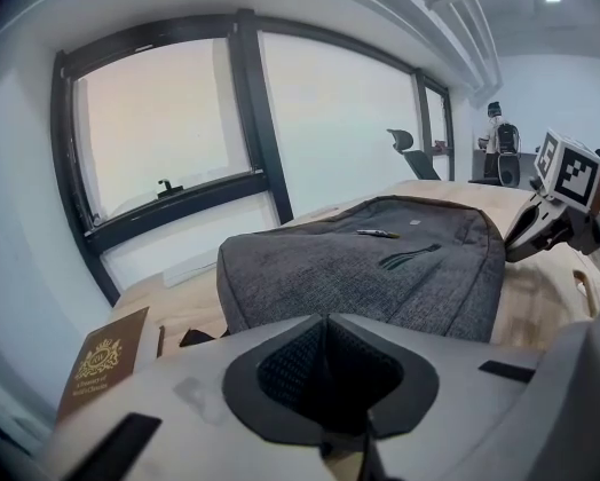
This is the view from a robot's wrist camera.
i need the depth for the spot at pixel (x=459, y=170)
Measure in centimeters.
165.5 cm

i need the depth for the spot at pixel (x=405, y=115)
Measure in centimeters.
112.9 cm

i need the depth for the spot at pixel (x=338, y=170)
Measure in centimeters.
97.6 cm

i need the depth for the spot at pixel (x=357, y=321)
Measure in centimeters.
9.2 cm

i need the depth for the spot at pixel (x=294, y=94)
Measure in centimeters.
73.1 cm

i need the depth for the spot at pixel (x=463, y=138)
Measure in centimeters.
145.9 cm

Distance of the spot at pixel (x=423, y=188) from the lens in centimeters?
65.0 cm

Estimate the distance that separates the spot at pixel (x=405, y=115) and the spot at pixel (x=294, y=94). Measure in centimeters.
109.2 cm

